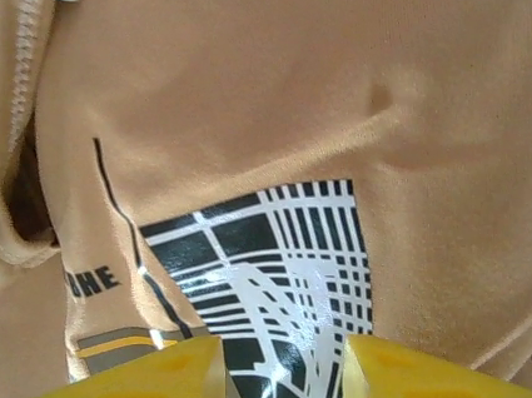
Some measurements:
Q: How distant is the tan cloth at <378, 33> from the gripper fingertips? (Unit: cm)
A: 7 centimeters from the fingertips.
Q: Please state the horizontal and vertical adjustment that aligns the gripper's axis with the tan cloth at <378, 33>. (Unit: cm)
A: The gripper should go 2 centimeters right and 6 centimeters up.
